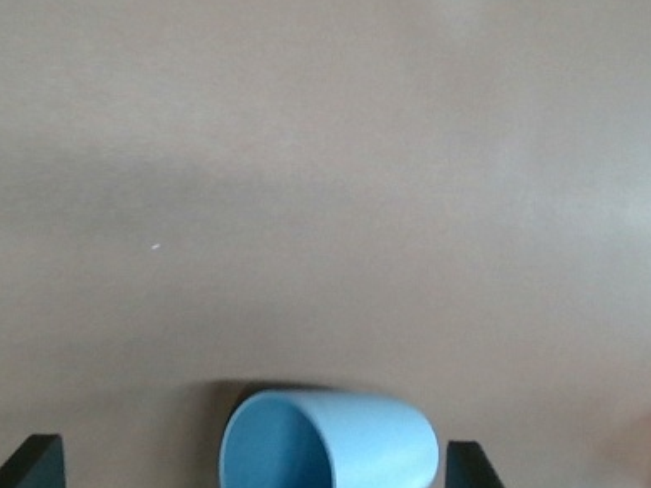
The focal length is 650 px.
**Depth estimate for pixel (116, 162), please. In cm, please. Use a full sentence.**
The depth of pixel (116, 162) is 26.7 cm.

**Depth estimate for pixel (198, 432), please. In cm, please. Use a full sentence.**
The depth of pixel (198, 432) is 31.4 cm.

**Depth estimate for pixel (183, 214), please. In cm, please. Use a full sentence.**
The depth of pixel (183, 214) is 29.2 cm.

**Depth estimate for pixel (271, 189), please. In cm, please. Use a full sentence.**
The depth of pixel (271, 189) is 32.4 cm.

